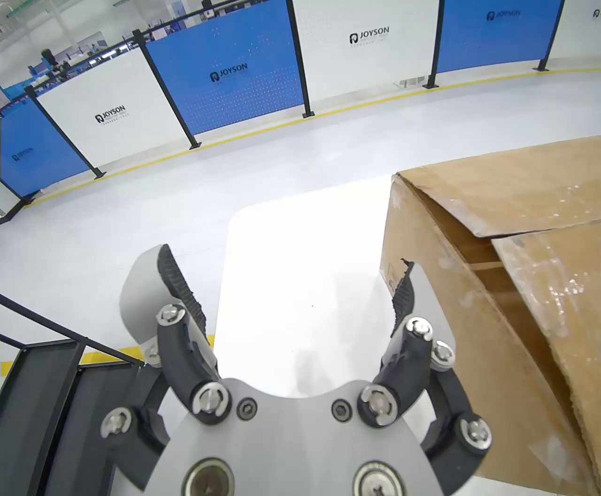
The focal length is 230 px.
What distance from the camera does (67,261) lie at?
1.771 metres

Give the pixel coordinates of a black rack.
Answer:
(42, 375)

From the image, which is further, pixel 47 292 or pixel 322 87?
pixel 322 87

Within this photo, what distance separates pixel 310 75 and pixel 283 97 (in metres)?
0.360

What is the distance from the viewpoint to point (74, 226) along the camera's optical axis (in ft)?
6.964

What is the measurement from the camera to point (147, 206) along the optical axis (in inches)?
80.61

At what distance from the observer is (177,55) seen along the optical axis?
6.805ft

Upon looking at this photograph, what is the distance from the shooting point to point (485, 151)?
5.019ft

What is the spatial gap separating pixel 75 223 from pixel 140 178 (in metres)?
0.787

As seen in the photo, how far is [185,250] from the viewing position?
1560mm

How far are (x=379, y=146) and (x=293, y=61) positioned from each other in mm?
1338

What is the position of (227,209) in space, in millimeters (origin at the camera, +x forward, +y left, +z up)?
(1749, 503, 345)

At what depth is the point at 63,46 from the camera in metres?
3.598

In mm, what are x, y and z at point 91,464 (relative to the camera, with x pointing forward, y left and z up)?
(825, 840, -884)

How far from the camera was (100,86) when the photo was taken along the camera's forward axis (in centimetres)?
215.5

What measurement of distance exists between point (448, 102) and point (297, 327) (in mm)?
2873

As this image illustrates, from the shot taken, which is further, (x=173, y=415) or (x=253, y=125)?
(x=253, y=125)

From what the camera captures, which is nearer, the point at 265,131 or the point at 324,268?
the point at 324,268
